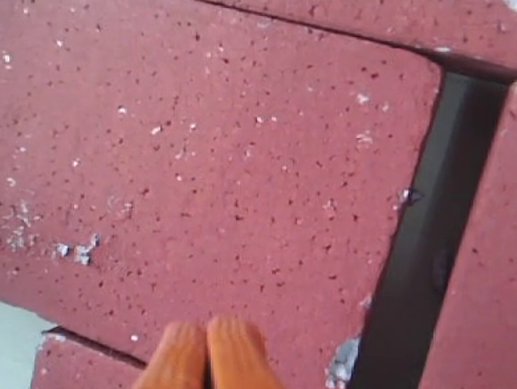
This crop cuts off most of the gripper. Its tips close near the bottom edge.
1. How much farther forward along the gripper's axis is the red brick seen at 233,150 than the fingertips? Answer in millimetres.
96
